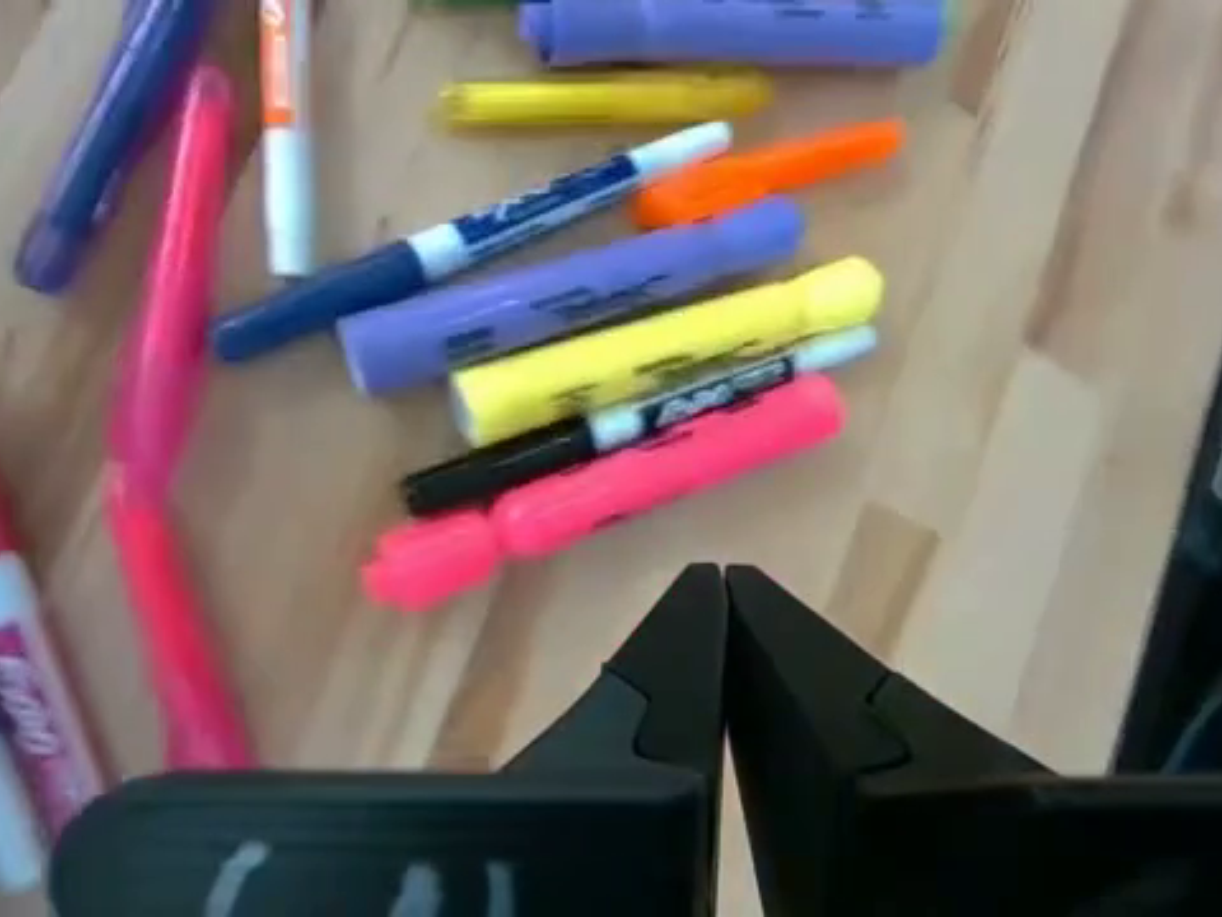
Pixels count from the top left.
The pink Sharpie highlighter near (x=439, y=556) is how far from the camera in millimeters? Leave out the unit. 183
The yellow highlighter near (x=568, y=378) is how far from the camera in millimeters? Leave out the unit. 192
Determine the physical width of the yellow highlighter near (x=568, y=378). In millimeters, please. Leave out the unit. 18
